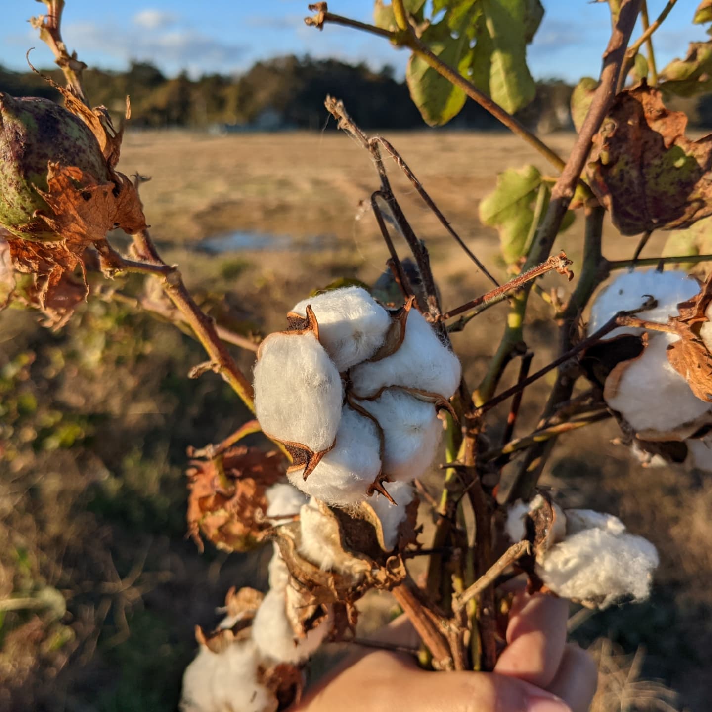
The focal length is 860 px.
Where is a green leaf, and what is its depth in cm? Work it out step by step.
Location: (431, 82)
Endpoints: (433, 124), (444, 19)
Size in the image = √((444 − 433)² + (124 − 19)²) = 106 px
Physical size ≈ 4.3 cm
Depth = focal length × physical size / size in the image = 860 × 4.3 / 106 = 34.9 cm
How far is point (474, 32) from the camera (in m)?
0.352
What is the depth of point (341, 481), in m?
0.248
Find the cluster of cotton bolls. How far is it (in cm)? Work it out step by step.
Location: (354, 394)
Endpoints: (348, 505), (357, 287)
Size in the image = √((357 − 348)² + (505 − 287)²) = 218 px
Physical size ≈ 6.3 cm
Depth = focal length × physical size / size in the image = 860 × 6.3 / 218 = 24.9 cm
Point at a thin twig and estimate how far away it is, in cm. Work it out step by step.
Location: (443, 71)
Endpoints: (320, 3), (563, 161)
Size in the image = √((563 − 320)² + (161 − 3)²) = 290 px
Physical size ≈ 10.0 cm
Depth = focal length × physical size / size in the image = 860 × 10.0 / 290 = 29.7 cm
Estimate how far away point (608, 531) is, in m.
0.345
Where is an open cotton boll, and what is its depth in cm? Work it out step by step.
Location: (599, 566)
Endpoints: (536, 568), (657, 564)
Size in the image = √((657 − 536)² + (568 − 564)²) = 121 px
Physical size ≈ 4.8 cm
Depth = focal length × physical size / size in the image = 860 × 4.8 / 121 = 34.1 cm
